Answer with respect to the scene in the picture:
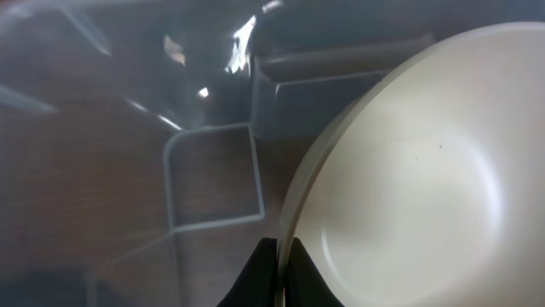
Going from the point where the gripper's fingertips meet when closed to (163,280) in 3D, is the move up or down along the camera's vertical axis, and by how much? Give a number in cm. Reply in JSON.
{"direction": "down", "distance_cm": 6.0}

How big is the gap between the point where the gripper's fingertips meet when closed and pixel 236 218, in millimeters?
120

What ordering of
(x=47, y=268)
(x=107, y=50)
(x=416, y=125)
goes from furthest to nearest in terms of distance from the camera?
(x=107, y=50), (x=47, y=268), (x=416, y=125)

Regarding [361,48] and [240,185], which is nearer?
[240,185]

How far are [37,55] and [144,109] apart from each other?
0.340 feet

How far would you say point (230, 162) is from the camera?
21.8cm

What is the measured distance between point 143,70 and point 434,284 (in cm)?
25.8

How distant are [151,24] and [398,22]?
0.726 ft

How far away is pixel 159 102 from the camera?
22.7 cm

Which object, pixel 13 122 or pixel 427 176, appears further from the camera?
pixel 13 122

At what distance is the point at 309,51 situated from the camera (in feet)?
0.787

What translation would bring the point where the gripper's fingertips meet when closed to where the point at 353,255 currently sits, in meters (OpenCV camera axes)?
(0.043, 0.020, 0.050)

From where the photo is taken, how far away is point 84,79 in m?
0.228

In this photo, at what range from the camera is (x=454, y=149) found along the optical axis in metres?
0.140

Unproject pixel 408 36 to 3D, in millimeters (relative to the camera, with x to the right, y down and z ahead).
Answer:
(122, -107, 249)

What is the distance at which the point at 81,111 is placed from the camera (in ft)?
0.732

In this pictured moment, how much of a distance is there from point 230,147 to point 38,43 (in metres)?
0.187

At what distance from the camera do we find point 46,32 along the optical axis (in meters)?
0.234

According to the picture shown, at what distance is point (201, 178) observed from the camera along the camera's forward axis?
21.4 centimetres

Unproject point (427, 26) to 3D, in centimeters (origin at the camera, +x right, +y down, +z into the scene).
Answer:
(14.0, -11.8, 25.1)

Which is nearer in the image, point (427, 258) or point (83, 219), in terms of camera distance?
point (427, 258)

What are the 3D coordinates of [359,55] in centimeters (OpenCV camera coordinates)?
(7.5, -8.7, 24.2)

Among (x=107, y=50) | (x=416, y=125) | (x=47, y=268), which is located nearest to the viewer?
(x=416, y=125)

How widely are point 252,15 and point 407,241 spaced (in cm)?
21.5

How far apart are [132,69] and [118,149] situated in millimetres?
69

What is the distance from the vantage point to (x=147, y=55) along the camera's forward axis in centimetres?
23.4

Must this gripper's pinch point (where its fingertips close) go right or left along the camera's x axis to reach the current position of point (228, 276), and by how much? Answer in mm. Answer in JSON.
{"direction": "left", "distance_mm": 33}
